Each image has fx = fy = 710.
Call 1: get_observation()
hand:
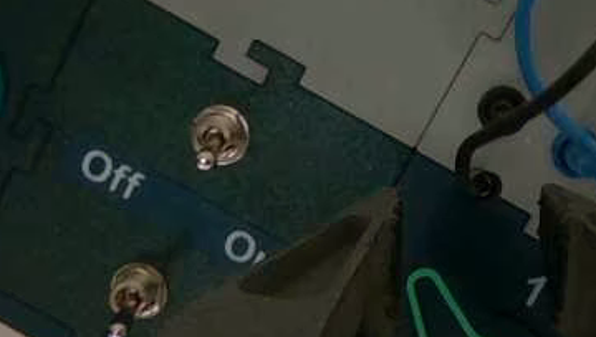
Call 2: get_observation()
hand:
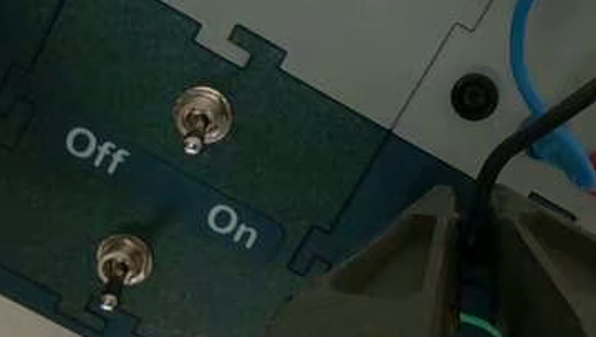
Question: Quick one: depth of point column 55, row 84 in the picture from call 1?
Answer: 8.5 in

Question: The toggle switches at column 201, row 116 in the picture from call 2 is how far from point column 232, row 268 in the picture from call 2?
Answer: 2.0 in

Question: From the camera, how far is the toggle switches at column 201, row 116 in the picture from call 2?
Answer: 8.3 in

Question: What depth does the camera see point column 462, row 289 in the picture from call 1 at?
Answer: 7.9 in

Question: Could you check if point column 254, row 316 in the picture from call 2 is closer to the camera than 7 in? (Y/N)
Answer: N

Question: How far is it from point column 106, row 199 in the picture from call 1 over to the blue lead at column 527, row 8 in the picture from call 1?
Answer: 5.2 in

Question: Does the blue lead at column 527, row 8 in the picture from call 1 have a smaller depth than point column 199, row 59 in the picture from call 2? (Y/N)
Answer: Y

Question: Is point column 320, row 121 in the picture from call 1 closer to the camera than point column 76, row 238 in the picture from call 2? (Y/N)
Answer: Y

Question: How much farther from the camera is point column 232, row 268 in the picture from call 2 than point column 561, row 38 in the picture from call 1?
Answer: 2.1 in

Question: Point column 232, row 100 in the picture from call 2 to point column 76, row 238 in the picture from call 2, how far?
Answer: 2.6 in

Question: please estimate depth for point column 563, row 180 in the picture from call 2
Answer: 7.9 in

